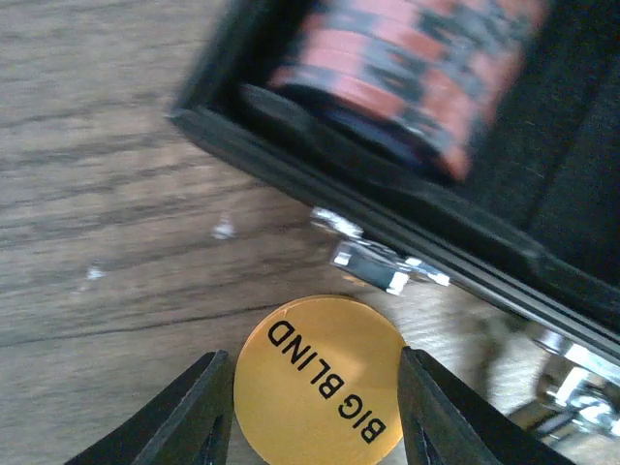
Q1. I want to know how far the point at (356, 349) is from the point at (120, 259). Give it in cm. Use a full sentence.
A1. The point at (120, 259) lies at a distance from the point at (356, 349) of about 6.3 cm.

Q2. Using depth, how far is the point at (317, 398) from the point at (317, 326)? Give it in cm. Use a full sentence.
A2. The Euclidean distance from the point at (317, 398) to the point at (317, 326) measures 1.8 cm.

Q3. Estimate the distance from the camera to the point at (317, 326). Give it in cm. Use a full sentence.
A3. The point at (317, 326) is at a depth of 9.3 cm.

Q4. Could you work out the distance between the point at (210, 290) and the point at (499, 309)? Give it in cm. Use a full sentence.
A4. The Euclidean distance from the point at (210, 290) to the point at (499, 309) measures 7.7 cm.

Q5. In this photo, does the point at (499, 309) lie less than 20 cm from the point the shot was taken from? True or false?
A5. true

